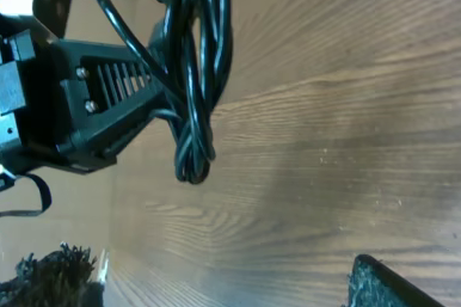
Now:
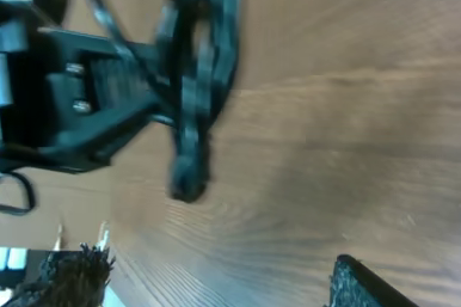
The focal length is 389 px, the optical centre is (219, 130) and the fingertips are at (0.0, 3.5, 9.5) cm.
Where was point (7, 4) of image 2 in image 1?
[14, 20]
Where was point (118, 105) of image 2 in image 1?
[124, 103]
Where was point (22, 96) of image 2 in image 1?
[34, 101]
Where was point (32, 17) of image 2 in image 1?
[37, 30]
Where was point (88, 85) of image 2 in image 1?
[96, 87]
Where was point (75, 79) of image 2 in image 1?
[84, 82]
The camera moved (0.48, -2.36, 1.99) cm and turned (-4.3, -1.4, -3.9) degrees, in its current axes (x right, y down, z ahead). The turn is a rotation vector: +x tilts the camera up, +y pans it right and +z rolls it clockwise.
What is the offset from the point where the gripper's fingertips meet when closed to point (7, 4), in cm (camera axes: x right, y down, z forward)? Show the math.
In image 1: (14, 20)
Lens distortion: small
Corrected for the turn = (14, 20) rotated by (4.3, 1.4, 3.9) degrees = (30, -24)
Disparity in y = -24 - 4 = -28 px
Pixels from centre = -24 - 130 = -154 px
Depth = (focal length * move down - pixels from centre * move ahead) / disparity = (389 * (-2.36) - (-154) * 1.99) / (-28) = (-918.04 - (-306.46)) / (-28) = -611.58 / (-28) = 21.8 cm
Right of the camera = (x - centre x) * depth / focal length = (7 - 219) * 21.8 / 389 = -11.9 cm
Down from the camera = (y - centre y) * depth / focal length = (4 - 130) * 21.8 / 389 = -7.1 cm
From the fingertips = (right, down, depth) - fingertips = (-11.9, -7.1, 21.8) - (0.0, 3.5, 9.5) = (-11.9, -10.6, 12.3) cm
Between the fingers? no
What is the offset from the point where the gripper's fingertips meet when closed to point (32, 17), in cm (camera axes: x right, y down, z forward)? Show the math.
In image 1: (37, 30)
Lens distortion: small
Corrected for the turn = (37, 30) rotated by (4.3, 1.4, 3.9) degrees = (53, -13)
Disparity in y = -13 - 17 = -30 px
Pixels from centre = -13 - 130 = -143 px
Depth = (focal length * move down - pixels from centre * move ahead) / disparity = (389 * (-2.36) - (-143) * 1.99) / (-30) = (-918.04 - (-284.57)) / (-30) = -633.47 / (-30) = 21.1 cm
Right of the camera = (x - centre x) * depth / focal length = (32 - 219) * 21.1 / 389 = -10.1 cm
Down from the camera = (y - centre y) * depth / focal length = (17 - 130) * 21.1 / 389 = -6.1 cm
From the fingertips = (right, down, depth) - fingertips = (-10.1, -6.1, 21.1) - (0.0, 3.5, 9.5) = (-10.1, -9.6, 11.6) cm
Between the fingers? no
